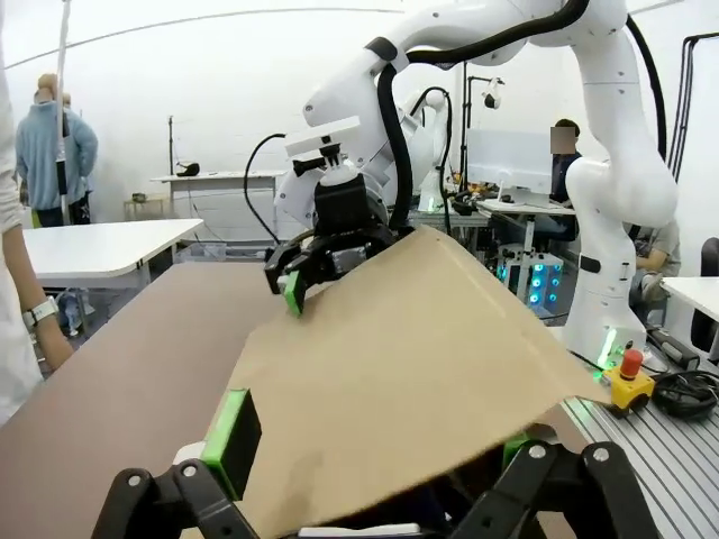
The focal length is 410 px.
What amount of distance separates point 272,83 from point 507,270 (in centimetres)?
280.6

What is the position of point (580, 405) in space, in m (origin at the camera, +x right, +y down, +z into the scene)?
(0.368, 0.218, 0.588)

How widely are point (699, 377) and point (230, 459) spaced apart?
0.85 metres

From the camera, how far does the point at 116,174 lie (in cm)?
376.8

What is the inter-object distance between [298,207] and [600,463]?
1.296 ft

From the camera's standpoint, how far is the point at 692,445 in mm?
448

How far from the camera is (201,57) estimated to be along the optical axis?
3447 millimetres

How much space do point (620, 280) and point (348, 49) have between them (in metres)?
3.69

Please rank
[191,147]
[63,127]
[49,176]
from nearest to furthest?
[63,127] → [49,176] → [191,147]

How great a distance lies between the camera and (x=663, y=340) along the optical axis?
28.92 inches

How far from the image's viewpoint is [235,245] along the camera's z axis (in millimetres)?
3875

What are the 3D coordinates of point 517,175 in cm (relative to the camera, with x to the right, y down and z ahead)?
(96.9, -61.5, 233.1)

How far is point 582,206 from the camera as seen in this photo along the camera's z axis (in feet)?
2.21

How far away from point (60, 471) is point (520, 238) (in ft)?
8.38

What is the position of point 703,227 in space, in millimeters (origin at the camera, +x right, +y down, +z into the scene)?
(2155, -301, 1881)

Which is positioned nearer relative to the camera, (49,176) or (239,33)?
(49,176)

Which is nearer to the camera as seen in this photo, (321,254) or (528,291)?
(321,254)

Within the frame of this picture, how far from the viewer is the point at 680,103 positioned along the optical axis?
195.7 cm

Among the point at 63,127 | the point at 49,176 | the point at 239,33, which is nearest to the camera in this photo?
the point at 63,127

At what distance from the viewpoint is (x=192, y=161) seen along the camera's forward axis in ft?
12.47

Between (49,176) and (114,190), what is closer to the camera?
(49,176)

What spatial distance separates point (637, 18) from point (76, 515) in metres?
3.86

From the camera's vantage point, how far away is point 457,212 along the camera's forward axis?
233.9 centimetres
